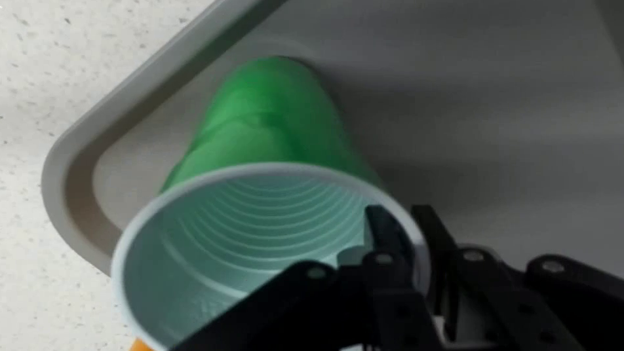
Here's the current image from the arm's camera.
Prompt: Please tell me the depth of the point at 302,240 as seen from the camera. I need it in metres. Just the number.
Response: 0.208

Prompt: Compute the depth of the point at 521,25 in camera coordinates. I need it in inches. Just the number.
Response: 8.7

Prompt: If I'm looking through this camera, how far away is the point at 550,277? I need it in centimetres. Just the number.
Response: 11.5

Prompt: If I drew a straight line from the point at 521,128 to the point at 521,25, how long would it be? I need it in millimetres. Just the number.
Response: 54

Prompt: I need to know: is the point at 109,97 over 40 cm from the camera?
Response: no

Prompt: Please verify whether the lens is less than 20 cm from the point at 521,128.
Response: no

